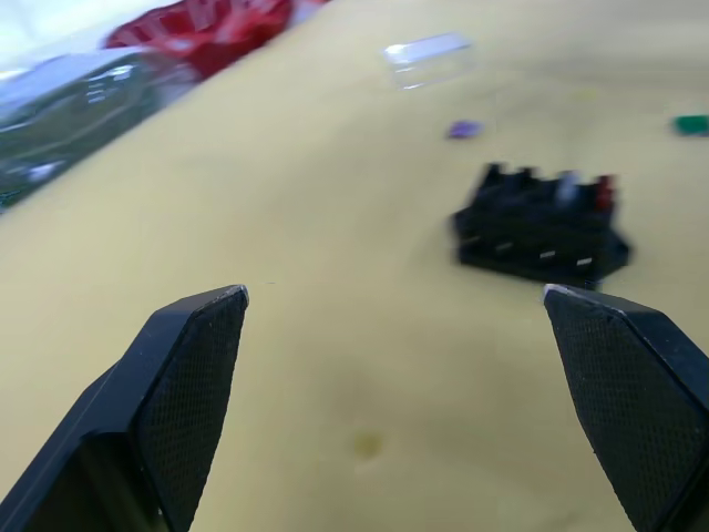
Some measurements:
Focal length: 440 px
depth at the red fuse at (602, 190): 183 millimetres
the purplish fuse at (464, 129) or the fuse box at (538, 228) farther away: the purplish fuse
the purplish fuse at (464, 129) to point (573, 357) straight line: 240 millimetres
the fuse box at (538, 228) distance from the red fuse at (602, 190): 31 millimetres
